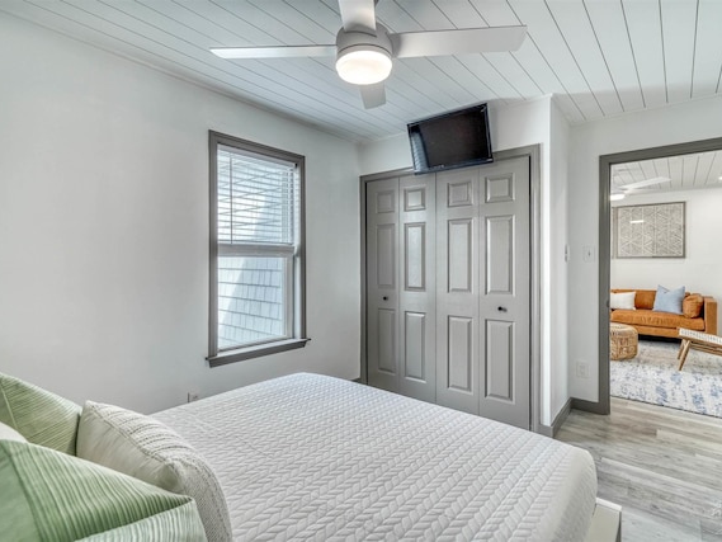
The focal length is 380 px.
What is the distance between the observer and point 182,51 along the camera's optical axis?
2.16 meters

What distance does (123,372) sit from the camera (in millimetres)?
2242

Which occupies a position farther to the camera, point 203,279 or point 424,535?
point 203,279

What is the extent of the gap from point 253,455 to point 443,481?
0.62 metres

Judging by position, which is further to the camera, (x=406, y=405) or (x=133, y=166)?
(x=133, y=166)

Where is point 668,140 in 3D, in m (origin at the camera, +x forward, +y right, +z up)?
(2.73, 2.30, 0.98)

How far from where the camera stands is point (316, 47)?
1.58 metres

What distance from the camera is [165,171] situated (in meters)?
2.41

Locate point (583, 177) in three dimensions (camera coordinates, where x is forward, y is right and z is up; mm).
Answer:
(3114, 1878, 793)

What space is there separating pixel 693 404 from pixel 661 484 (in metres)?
1.61

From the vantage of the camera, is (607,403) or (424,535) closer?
(424,535)

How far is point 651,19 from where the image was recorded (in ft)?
5.78

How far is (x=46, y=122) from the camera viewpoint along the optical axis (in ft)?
6.49

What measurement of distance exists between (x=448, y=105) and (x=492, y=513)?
2626 millimetres

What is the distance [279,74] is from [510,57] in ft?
4.52

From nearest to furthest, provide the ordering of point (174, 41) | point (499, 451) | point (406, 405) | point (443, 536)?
point (443, 536)
point (499, 451)
point (406, 405)
point (174, 41)

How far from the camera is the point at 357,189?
3742 millimetres

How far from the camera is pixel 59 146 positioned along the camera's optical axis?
6.63ft

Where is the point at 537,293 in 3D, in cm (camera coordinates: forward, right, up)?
(268, 128, -16)

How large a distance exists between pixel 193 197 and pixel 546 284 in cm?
250

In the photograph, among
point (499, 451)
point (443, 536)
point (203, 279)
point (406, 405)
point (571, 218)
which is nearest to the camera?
point (443, 536)

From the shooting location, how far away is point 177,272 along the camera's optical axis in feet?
8.10

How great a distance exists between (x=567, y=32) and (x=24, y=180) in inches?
110
